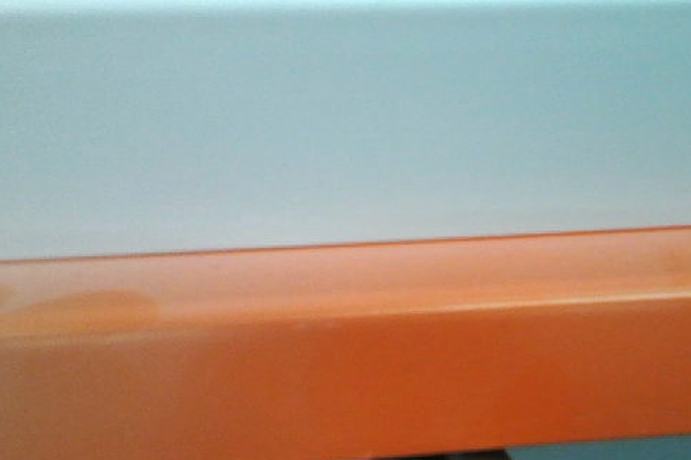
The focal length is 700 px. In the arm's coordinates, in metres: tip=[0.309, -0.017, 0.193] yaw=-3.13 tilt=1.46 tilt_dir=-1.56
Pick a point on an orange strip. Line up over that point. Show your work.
Orange strip: pixel (156, 365)
Going straight down, the gripper lands at: (433, 436)
Error right in the picture ≈ -0.034 m
Error up in the picture ≈ -0.024 m (measured in the arm's xy plane; from this camera angle, the point appears above the landing spot)
Picture right, in the arm's axes = (cos(yaw), sin(yaw)) = (cos(-3.13), sin(-3.13)) = (-1.000, -0.012)
Picture up, in the arm's axes = (-sin(yaw), cos(yaw)) = (0.012, -1.000)
Move = error right × picture right + error up × picture up = -0.034 × (-1.000, -0.012) + (-0.024) × (0.012, -1.000) = (0.034, 0.024) m
New position = tip + move = (0.309, -0.017) + (0.034, 0.024) = (0.343, 0.007) m
Distance to move = √(0.034² + 0.024²) = 0.042 m
Already lined up (within 0.02 m)? 0.042 ≥ 0.02, so no
